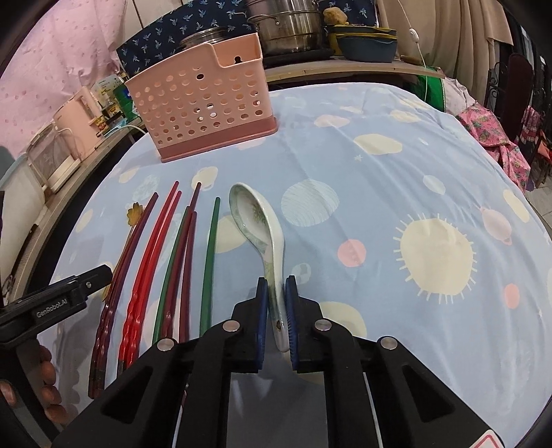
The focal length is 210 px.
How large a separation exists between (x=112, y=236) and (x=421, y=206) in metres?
0.313

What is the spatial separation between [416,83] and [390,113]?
23.54 inches

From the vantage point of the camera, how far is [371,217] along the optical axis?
5.58 inches

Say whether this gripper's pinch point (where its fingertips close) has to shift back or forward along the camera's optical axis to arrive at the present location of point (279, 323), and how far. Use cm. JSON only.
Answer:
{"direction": "back", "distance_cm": 2.1}

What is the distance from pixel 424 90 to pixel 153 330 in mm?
980

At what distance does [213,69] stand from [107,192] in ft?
0.879

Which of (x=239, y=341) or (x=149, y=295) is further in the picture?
(x=149, y=295)

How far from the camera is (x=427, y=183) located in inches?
5.86

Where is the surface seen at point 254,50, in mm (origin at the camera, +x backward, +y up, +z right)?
(-210, 245, -32)

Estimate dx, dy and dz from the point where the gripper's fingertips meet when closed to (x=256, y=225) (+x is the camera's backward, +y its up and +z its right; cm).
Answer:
(-2.6, 4.1, -1.7)

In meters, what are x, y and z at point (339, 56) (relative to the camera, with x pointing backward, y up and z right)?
(-0.643, 0.735, 0.261)

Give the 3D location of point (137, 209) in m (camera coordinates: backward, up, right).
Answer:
(-0.206, 0.025, -0.159)

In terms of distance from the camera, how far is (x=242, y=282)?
13.4cm

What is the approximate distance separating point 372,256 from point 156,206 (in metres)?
0.216

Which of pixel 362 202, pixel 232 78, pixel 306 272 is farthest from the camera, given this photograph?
pixel 232 78

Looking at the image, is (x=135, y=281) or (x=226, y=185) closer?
(x=135, y=281)

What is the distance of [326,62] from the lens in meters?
0.542

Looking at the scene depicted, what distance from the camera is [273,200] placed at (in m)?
0.173

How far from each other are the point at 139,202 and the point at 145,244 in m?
0.085

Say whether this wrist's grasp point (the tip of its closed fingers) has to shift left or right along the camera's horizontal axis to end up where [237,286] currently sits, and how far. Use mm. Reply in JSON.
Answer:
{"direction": "left", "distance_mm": 26}

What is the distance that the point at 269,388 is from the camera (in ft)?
0.295

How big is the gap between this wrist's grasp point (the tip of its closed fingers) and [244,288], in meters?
0.022

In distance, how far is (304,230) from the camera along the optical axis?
0.487 ft

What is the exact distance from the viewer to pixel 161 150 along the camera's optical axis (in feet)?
0.881

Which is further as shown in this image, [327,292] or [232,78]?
[232,78]

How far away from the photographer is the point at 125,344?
11.3 centimetres

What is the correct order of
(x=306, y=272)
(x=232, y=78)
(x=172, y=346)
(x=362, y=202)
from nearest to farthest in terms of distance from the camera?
(x=172, y=346), (x=306, y=272), (x=362, y=202), (x=232, y=78)
